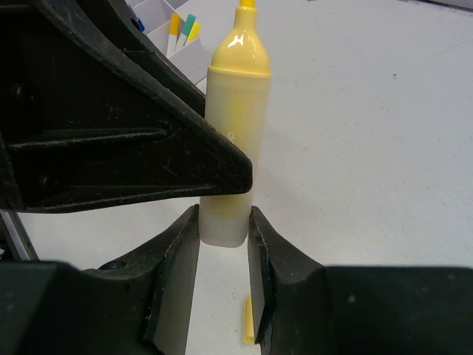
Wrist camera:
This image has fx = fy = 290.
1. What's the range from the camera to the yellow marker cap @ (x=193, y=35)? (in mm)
448
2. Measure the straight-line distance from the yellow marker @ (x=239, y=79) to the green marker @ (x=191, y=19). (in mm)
405
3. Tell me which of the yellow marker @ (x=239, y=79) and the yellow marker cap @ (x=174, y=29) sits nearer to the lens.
yellow marker
